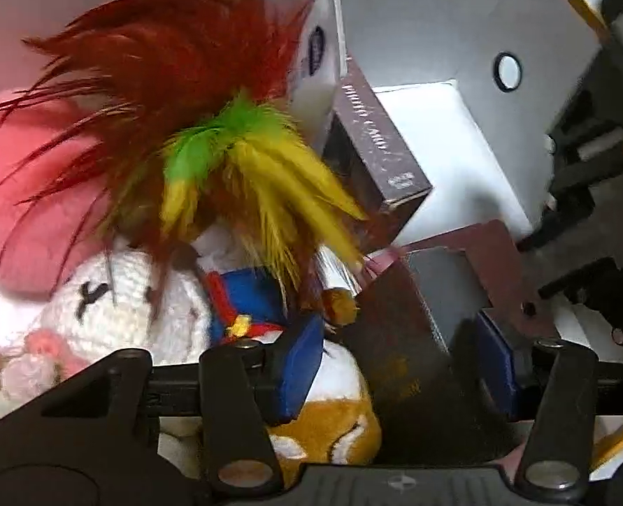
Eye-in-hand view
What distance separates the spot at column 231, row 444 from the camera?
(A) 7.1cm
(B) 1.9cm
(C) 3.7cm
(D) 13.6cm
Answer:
A
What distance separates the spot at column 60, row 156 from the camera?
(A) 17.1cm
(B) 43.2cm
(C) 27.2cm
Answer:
A
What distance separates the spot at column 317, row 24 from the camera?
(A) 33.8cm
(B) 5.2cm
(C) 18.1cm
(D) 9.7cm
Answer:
C
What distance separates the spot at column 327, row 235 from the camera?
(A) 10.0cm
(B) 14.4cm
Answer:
B
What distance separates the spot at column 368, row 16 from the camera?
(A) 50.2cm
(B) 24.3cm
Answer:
B
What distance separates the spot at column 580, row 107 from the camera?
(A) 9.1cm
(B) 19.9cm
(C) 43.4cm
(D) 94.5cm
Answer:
B
